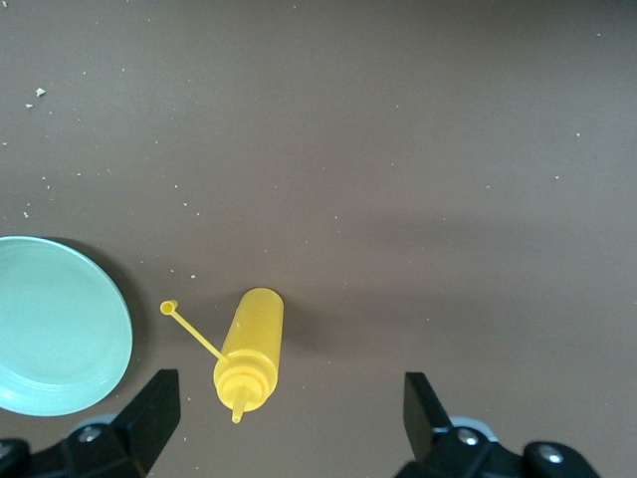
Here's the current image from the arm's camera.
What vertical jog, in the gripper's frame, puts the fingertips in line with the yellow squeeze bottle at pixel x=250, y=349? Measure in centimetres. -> The up/down move of the end effector in its own frame that lines it up with the yellow squeeze bottle at pixel x=250, y=349 is 3.7 centimetres down.
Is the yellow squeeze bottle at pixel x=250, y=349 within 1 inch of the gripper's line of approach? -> No.
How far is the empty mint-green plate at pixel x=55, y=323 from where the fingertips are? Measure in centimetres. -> Close to 37.2 centimetres.
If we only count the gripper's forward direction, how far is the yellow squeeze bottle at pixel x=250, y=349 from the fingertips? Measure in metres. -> 0.124 metres more.
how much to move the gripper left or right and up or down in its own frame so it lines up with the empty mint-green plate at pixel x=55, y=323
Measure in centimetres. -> Move 27.3 centimetres to the left and 5.8 centimetres down.
